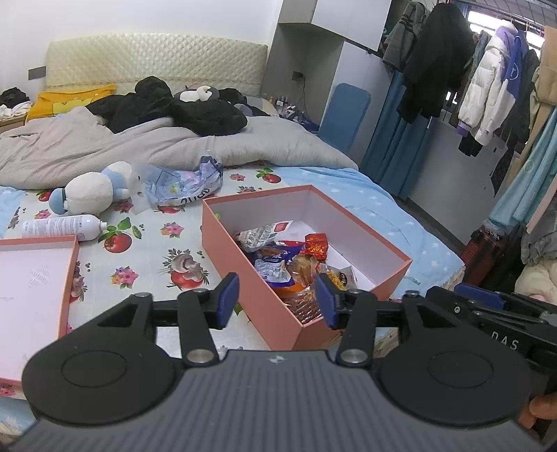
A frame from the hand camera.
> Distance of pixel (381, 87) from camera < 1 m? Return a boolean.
false
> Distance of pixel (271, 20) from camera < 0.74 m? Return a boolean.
false
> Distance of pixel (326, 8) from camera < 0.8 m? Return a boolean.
false
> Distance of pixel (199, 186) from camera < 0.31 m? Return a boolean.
false
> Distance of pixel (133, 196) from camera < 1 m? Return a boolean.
true
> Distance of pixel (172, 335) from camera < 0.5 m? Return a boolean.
true
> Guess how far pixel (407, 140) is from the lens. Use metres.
2.22 m.
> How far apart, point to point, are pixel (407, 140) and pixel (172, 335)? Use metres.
About 2.52 m.
